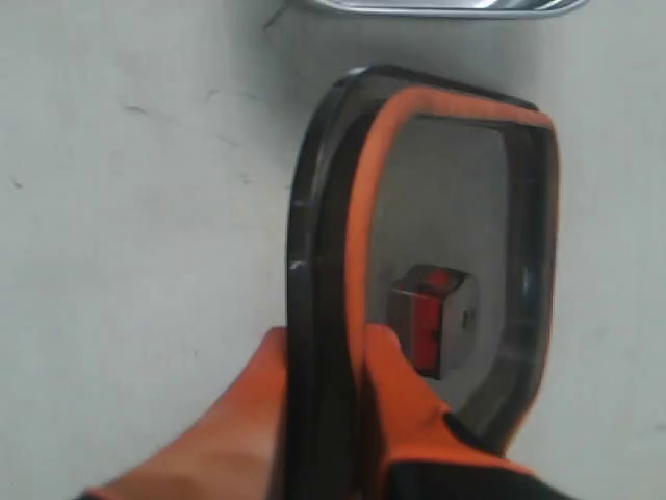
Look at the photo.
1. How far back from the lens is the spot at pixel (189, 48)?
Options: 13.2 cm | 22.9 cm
22.9 cm
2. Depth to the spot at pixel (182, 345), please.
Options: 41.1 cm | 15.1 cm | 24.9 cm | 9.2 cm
24.9 cm
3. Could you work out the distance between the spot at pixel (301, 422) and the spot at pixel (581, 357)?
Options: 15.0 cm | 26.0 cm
26.0 cm
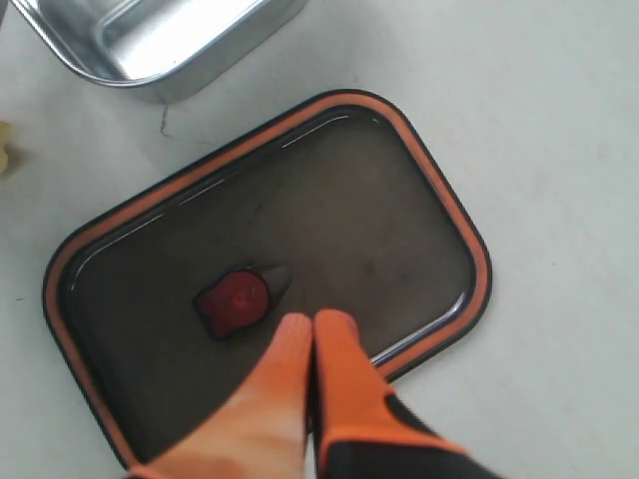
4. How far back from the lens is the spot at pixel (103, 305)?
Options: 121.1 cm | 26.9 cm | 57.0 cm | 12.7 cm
26.9 cm
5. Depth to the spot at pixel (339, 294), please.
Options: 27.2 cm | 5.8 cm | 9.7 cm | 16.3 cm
27.2 cm
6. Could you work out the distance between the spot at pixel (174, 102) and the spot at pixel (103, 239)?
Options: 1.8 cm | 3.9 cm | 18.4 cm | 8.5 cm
8.5 cm
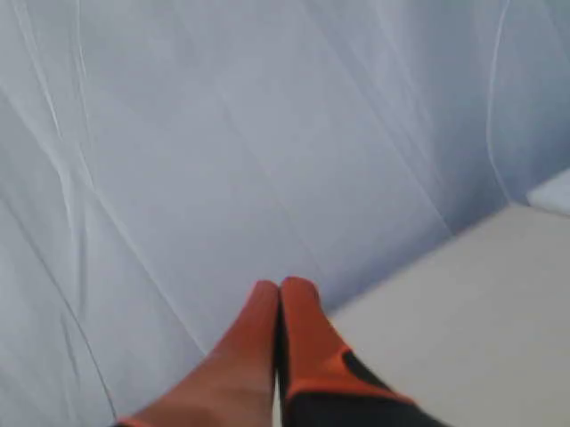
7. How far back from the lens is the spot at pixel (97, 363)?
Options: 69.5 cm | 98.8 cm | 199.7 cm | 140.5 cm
69.5 cm
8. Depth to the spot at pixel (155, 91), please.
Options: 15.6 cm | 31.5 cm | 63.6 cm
63.6 cm
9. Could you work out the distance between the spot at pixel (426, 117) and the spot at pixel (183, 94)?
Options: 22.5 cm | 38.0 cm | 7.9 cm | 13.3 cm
38.0 cm
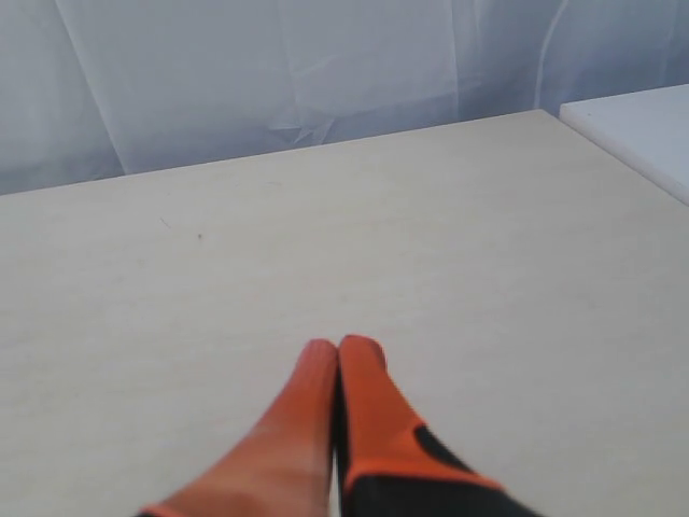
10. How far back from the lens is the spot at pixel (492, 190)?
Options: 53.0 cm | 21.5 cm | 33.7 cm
53.0 cm
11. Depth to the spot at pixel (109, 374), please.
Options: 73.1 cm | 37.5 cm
37.5 cm
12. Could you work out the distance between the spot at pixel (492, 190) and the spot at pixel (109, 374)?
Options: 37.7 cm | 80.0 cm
37.7 cm
